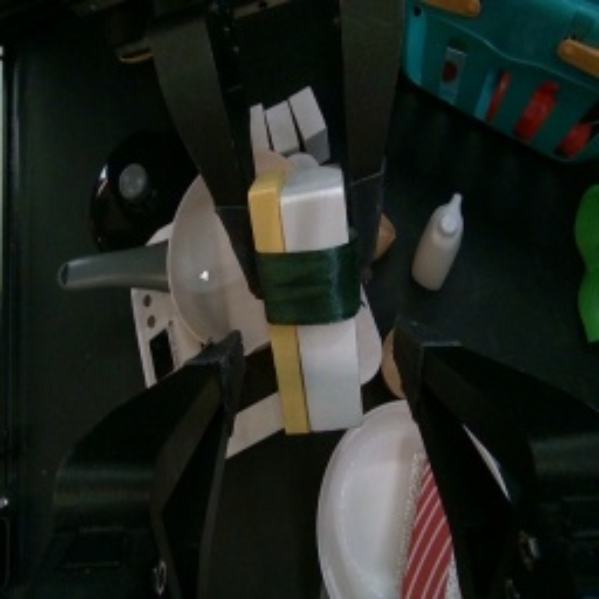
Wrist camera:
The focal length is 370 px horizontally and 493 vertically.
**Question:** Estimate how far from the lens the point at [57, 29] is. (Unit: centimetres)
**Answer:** 43.4

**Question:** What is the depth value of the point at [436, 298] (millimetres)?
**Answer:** 308

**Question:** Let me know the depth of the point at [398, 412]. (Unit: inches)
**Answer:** 9.5

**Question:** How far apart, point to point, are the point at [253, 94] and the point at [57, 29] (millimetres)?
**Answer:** 261

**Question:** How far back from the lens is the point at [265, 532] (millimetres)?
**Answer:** 279

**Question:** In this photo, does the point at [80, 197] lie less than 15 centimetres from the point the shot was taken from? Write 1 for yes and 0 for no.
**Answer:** 0

